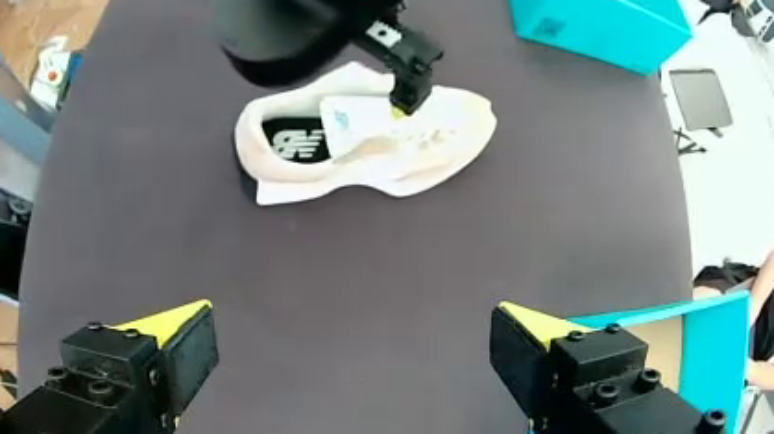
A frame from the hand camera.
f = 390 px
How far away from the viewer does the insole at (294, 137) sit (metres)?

0.399 metres

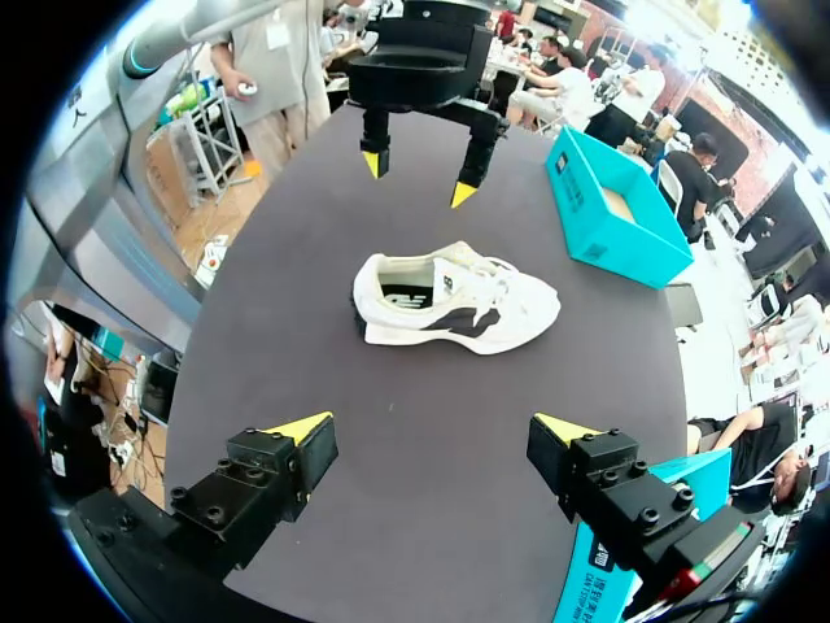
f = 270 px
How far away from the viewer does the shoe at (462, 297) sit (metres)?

0.302 metres

